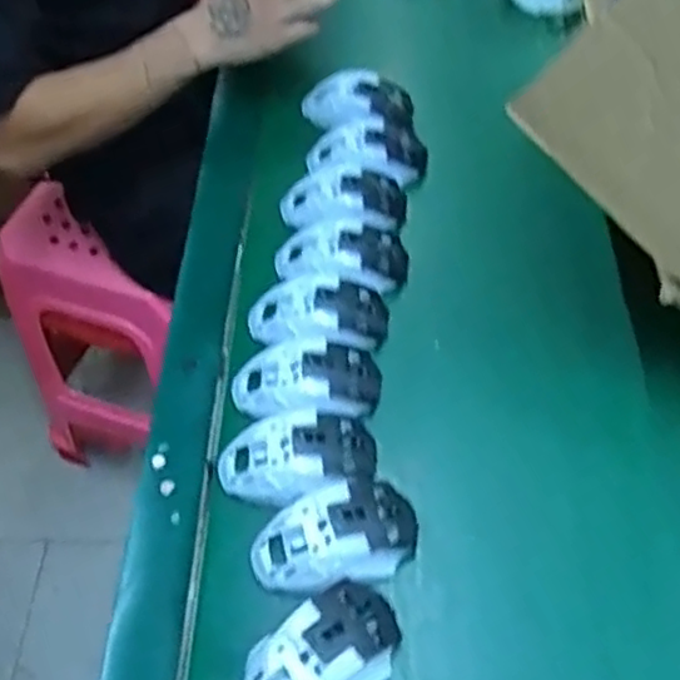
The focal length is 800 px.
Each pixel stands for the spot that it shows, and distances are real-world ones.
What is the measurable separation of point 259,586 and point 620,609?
25.0 cm

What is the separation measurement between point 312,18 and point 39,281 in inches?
21.39

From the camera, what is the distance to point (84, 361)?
1.492 m

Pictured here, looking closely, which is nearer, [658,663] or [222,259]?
[658,663]

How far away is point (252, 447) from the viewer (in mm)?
597

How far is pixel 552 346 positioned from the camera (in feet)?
2.328

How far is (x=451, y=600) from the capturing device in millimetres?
559

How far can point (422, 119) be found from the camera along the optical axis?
2.752ft

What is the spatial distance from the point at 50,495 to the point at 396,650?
108.9 centimetres

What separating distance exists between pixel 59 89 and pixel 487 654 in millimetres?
618

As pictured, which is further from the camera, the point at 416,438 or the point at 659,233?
the point at 416,438

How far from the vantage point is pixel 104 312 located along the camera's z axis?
1.098 metres

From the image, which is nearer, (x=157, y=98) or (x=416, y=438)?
(x=416, y=438)

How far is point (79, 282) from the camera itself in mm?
1070

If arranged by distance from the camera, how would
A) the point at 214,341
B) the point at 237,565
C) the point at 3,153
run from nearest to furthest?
the point at 237,565
the point at 214,341
the point at 3,153

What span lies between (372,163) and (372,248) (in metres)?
0.102

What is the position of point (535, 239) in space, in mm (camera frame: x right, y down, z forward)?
(187, -96, 770)

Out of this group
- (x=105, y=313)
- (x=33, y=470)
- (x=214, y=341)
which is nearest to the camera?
(x=214, y=341)

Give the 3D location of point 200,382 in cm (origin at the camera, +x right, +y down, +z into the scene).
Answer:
(-11.5, 3.5, 66.1)

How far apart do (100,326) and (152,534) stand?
59.5 cm

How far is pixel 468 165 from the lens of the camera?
806 millimetres

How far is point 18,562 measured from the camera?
1.395m

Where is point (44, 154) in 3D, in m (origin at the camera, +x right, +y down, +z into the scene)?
(-0.298, -0.187, 0.804)
